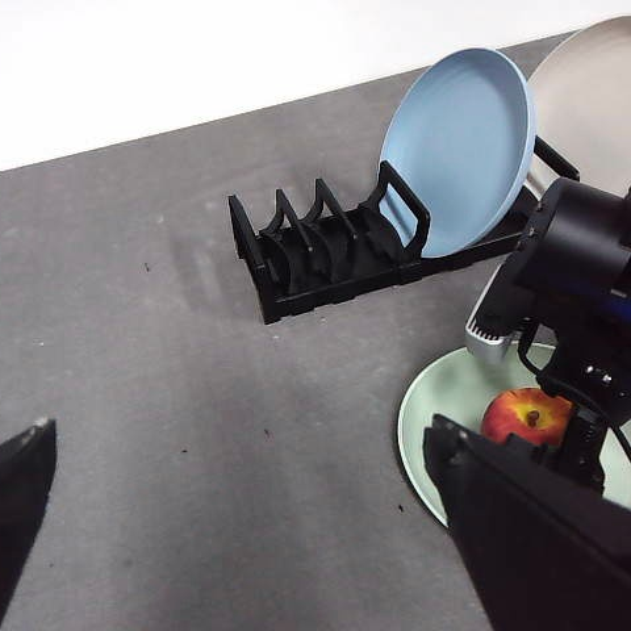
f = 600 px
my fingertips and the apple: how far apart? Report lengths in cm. 38.9 cm
